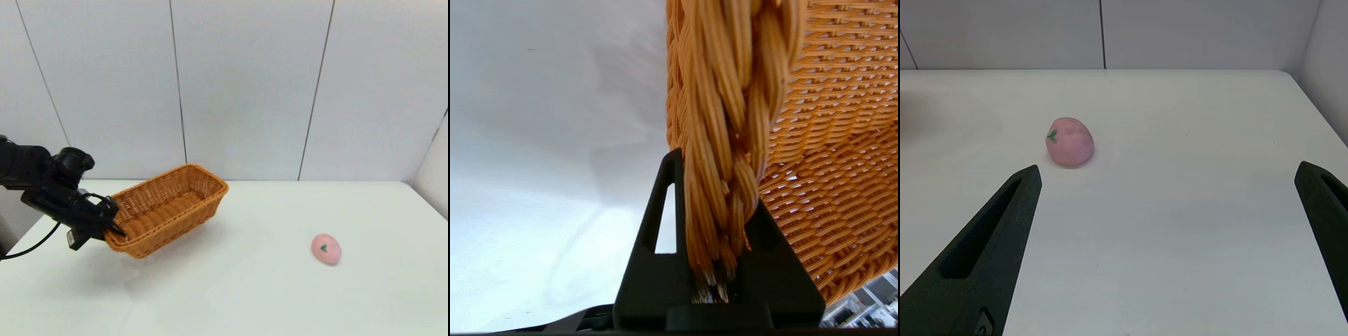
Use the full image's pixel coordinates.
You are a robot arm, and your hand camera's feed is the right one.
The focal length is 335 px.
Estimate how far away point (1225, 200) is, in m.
0.373
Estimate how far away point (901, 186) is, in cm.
40.3
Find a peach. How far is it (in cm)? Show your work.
Position in the image: (1069, 140)
Edge pixels: (1063, 117), (1075, 167)
Span in pixels = √((1075 - 1063)² + (167 - 117)²) = 51 px
Actual span ≈ 6.6 cm
Distance = focal length · actual span / span in pixels = 335 · 6.6 / 51 = 43.4 cm
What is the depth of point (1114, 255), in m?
0.316
